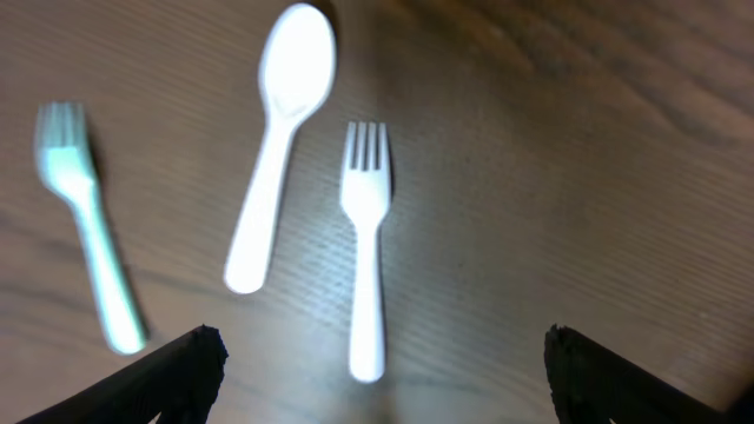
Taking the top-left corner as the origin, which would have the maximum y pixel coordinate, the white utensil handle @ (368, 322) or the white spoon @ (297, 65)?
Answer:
the white utensil handle
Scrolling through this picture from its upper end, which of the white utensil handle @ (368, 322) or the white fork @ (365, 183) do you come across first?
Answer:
the white fork
